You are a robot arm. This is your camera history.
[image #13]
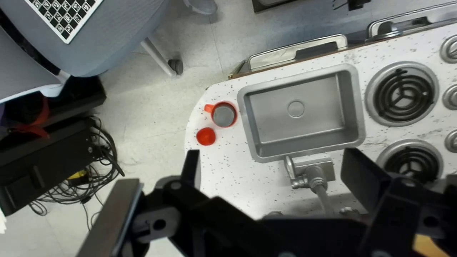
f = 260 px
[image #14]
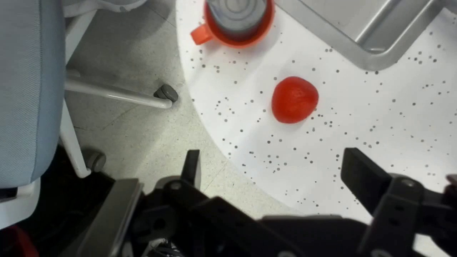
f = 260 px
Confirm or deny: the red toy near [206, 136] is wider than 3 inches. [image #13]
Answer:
No.
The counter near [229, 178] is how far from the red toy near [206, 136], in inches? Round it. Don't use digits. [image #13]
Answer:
Five inches.
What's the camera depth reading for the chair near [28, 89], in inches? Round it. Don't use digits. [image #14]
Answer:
Sixteen inches.
